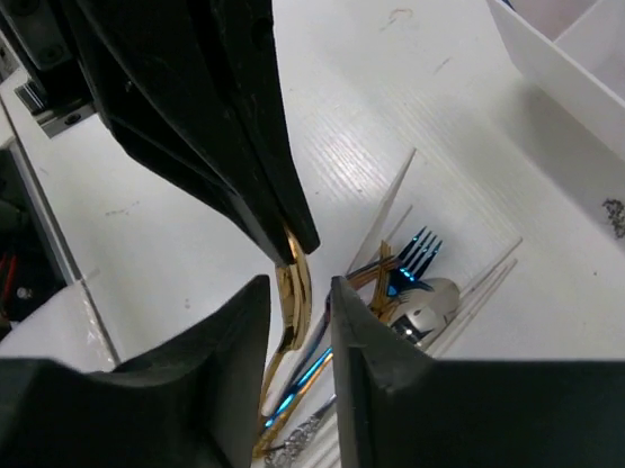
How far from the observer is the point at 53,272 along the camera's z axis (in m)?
0.439

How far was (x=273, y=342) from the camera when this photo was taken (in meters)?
0.355

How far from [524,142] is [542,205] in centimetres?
5.0

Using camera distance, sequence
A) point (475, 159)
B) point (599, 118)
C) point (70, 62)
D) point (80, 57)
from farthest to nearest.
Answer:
point (475, 159)
point (599, 118)
point (70, 62)
point (80, 57)

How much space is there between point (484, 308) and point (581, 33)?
18.2cm

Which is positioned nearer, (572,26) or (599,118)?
(572,26)

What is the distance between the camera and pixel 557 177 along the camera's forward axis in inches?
12.26

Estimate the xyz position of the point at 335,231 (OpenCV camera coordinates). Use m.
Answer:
(0.018, -0.002, 0.358)

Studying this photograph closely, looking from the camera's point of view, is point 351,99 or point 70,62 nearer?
point 70,62

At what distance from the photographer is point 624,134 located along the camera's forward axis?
0.702 feet

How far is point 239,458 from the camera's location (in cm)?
11.8

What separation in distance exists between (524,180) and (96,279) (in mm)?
388

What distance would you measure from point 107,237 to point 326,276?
22.9 centimetres

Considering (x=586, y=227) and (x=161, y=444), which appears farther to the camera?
(x=586, y=227)

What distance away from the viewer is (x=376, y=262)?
0.331 metres

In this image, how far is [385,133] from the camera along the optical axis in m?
0.361

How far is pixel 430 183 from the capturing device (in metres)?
0.340

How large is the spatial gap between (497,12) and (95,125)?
41.0 cm

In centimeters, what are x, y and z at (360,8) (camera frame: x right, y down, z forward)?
(4.4, -20.4, 39.4)

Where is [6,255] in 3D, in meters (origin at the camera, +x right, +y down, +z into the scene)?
(-0.318, 0.023, 0.456)

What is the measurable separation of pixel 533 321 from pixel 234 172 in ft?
0.826

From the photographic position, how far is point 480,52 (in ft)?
1.145

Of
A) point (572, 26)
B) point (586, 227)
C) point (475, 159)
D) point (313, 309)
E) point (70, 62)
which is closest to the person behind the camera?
point (70, 62)
